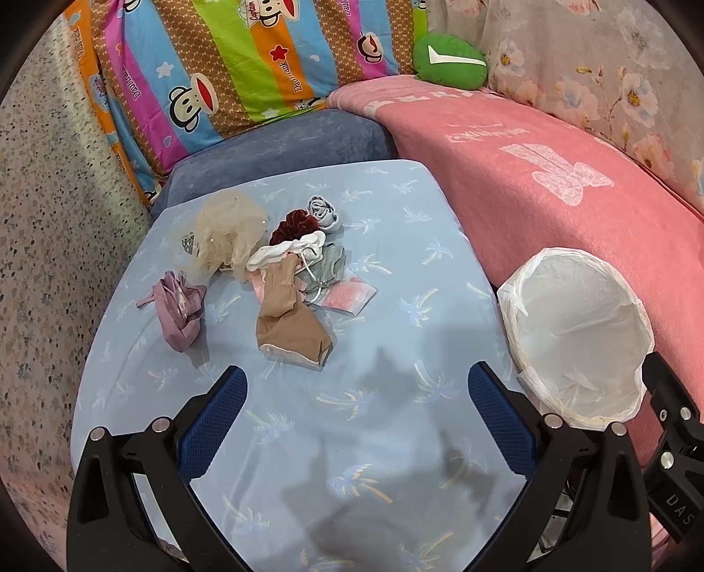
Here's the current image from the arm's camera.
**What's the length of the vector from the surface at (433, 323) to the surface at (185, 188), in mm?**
728 mm

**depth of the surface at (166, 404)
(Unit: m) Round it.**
0.25 m

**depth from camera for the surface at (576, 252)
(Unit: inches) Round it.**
12 in

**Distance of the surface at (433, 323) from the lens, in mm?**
284 mm

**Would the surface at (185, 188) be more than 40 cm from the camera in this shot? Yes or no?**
yes

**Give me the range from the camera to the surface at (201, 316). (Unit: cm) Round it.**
33 cm

